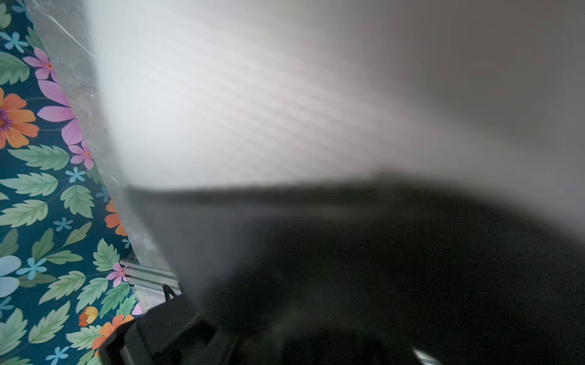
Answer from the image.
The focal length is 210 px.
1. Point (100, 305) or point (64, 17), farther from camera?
point (100, 305)
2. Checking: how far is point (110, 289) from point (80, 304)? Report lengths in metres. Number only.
0.055
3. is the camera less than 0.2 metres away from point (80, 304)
nope
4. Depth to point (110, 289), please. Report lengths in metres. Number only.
0.526
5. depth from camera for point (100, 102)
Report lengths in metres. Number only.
0.370
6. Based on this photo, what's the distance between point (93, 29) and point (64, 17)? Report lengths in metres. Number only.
0.067
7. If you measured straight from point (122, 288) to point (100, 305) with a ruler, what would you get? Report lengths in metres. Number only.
0.048
